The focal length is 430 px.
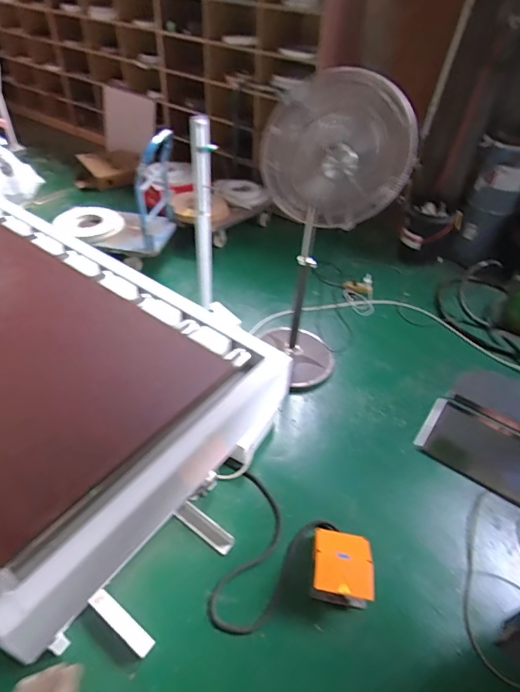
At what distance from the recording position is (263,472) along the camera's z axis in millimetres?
1685

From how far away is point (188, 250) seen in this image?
286.2 centimetres

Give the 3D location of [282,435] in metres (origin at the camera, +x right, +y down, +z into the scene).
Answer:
(0.098, 0.384, 1.829)

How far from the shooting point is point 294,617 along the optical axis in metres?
1.333

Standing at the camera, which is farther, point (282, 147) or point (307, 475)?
point (307, 475)

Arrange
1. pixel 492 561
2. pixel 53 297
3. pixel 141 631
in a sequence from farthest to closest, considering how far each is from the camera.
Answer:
pixel 492 561
pixel 141 631
pixel 53 297

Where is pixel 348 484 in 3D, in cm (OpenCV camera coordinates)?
(33.4, 52.1, 159.9)

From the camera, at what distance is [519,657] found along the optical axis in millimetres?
602

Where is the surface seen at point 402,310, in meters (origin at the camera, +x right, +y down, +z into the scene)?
(0.851, -0.212, 2.550)

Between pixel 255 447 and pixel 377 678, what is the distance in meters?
0.814

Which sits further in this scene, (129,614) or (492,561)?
(492,561)

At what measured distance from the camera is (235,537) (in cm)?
148.0

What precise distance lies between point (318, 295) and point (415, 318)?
612mm

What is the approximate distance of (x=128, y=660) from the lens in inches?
48.17

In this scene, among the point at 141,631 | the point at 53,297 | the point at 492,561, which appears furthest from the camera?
the point at 492,561

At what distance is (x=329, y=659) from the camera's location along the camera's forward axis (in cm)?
129.4

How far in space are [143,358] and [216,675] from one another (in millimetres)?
973

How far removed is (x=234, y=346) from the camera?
3.358 ft

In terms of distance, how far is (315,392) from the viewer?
2.029 metres

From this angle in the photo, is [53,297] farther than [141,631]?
No

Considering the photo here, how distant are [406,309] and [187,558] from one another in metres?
1.843

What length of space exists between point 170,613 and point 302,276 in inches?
52.71

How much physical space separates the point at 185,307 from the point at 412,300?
1.836 m
